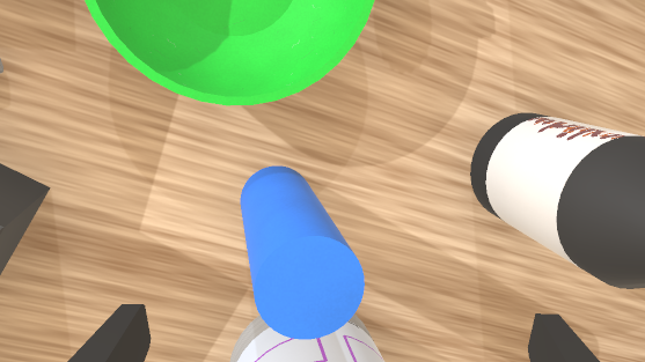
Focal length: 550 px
Hey, which is nearer the camera, the cylinder at pixel x=298, y=257 or the spot at pixel x=498, y=44?
A) the spot at pixel x=498, y=44
B) the cylinder at pixel x=298, y=257
B
How far is the bottle at pixel x=599, y=199 from where the picture was taken?
A) 58.7 cm
B) 111.1 cm
C) 16.4 cm
D) 31.0 cm
C
How far apart, point to point, are the bottle at pixel x=599, y=199 and the spot at pixel x=190, y=186?
A) 14.8 cm
B) 28.3 cm
A
What's the z-distance of the spot at pixel x=190, y=186 from the camera?
A) 22.0 cm
B) 10.5 cm
A
What is the direct line distance between the cylinder at pixel x=298, y=257 and the spot at pixel x=342, y=66?
A) 10.2 cm
B) 16.1 cm
A
Where along the depth axis is the spot at pixel x=237, y=305, counting from the camera?
A) 48.6 cm
B) 33.9 cm
C) 23.6 cm
D) 69.8 cm
C
Say the depth of the spot at pixel x=534, y=214.
A) 19.3 cm
B) 38.3 cm
A
